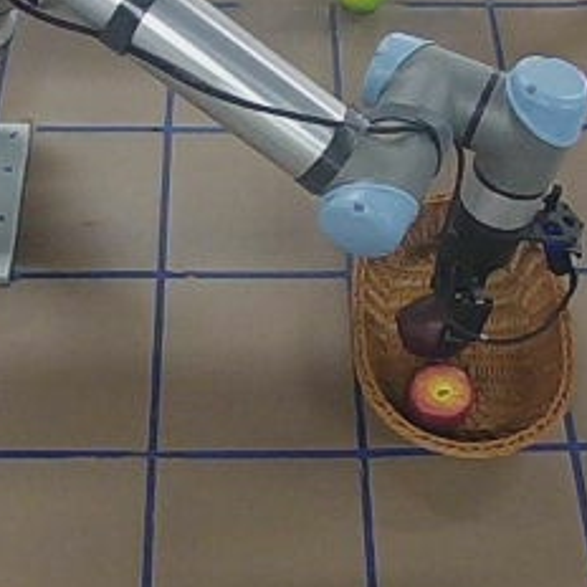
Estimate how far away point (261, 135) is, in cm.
76.6
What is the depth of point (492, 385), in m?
1.08
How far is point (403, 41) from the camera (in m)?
0.84
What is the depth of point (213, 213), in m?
1.23
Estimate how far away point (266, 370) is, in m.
1.11
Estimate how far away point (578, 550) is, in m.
1.00
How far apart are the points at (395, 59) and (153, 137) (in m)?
0.53
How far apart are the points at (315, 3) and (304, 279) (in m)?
0.49
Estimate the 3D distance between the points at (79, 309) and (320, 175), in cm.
47.7
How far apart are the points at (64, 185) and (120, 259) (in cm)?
14.6
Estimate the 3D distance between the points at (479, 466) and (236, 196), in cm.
46.9
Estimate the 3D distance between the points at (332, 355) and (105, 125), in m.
0.47
